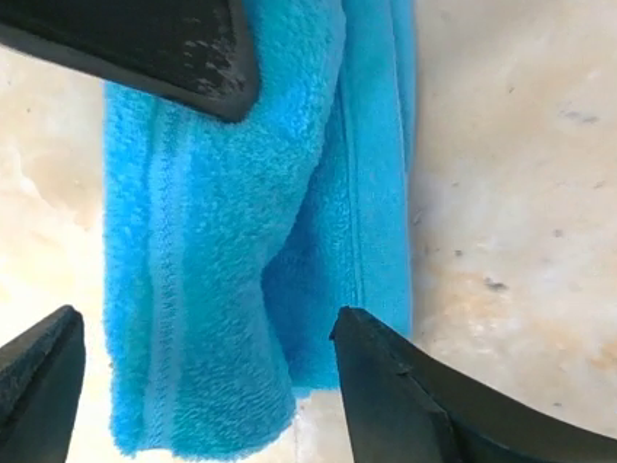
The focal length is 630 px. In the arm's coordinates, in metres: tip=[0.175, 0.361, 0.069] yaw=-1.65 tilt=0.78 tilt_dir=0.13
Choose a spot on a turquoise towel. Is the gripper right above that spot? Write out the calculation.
Turquoise towel: at (258, 204)
Spot straight below the gripper: (218, 312)
Gap right in the picture: about 0.008 m
Gap up in the picture: about 0.026 m
Picture right, in the arm's axes = (cos(yaw), sin(yaw)) = (cos(-1.65), sin(-1.65)) = (-0.079, -0.997)
Picture up, in the arm's axes = (-sin(yaw), cos(yaw)) = (0.997, -0.079)
Move = gap right * picture right + gap up * picture up = 0.008 * (-0.079, -0.997) + 0.026 * (0.997, -0.079) = (0.025, -0.010) m
New position = tip + move = (0.175, 0.361) + (0.025, -0.010) = (0.200, 0.351) m
Length of the move = sqrt(0.025^2 + (-0.010)^2) = 0.027 m
Lined up (within 0.02 m)? 0.027 >= 0.02, so no
